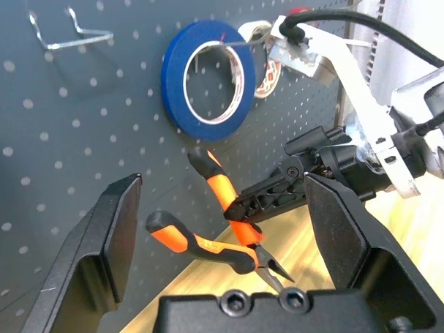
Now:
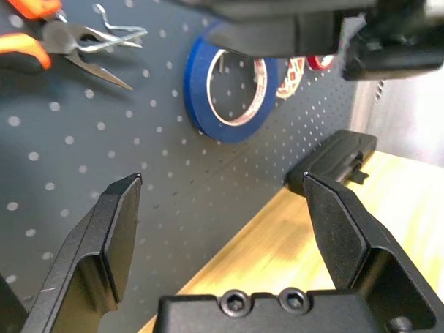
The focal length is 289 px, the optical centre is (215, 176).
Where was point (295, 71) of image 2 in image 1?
[273, 72]
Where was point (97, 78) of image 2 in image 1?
[71, 78]
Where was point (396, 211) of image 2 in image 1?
[378, 207]
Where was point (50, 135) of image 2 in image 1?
[24, 131]
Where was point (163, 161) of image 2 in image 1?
[141, 159]
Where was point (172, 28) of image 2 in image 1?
[145, 30]
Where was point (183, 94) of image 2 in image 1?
[159, 93]
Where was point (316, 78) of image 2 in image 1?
[296, 80]
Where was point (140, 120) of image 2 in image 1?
[116, 118]
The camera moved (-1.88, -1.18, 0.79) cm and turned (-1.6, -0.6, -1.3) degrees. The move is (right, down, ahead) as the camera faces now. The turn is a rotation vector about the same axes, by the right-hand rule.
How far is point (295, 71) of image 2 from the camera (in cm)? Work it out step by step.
Match in image 1: (273, 72)
Lens distortion: small
With the camera's turn undone = (273, 72) rotated by (1.6, 0.6, 1.3) degrees = (279, 64)
Shift in x = 279 − 295 = -16 px
Pixels from centre = 279 − 215 = 64 px
Depth = (focal length × move right − pixels from centre × move ahead) ÷ shift = (289 × (-1.88) − 64 × 0.79) ÷ (-16) = (-543.32 − 50.56) ÷ (-16) = -593.88 ÷ (-16) = 37.1 cm
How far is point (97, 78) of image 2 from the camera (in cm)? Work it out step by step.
Match in image 1: (71, 78)
Lens distortion: small
With the camera's turn undone = (71, 78) rotated by (1.6, 0.6, 1.3) degrees = (76, 66)
Shift in x = 76 − 97 = -21 px
Pixels from centre = 76 − 215 = -139 px
Depth = (focal length × move right − pixels from centre × move ahead) ÷ shift = (289 × (-1.88) − (-139) × 0.79) ÷ (-21) = (-543.32 − (-109.81)) ÷ (-21) = -433.51 ÷ (-21) = 20.6 cm
